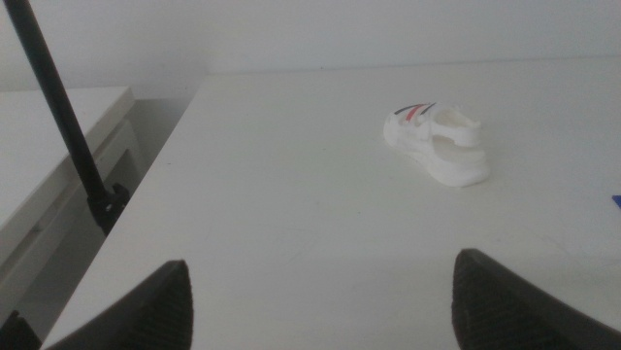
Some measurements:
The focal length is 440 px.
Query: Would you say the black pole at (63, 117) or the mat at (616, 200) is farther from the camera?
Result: The black pole.
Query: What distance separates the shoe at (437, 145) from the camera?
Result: 410 mm.
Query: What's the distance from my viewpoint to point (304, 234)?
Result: 353 mm.
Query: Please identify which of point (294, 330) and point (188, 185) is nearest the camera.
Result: Point (294, 330).
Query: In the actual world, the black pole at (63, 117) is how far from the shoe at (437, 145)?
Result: 363 mm.
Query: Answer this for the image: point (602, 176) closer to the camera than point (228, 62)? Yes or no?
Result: Yes.
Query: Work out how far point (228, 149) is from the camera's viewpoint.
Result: 474 mm.
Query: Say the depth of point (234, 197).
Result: 401 mm.
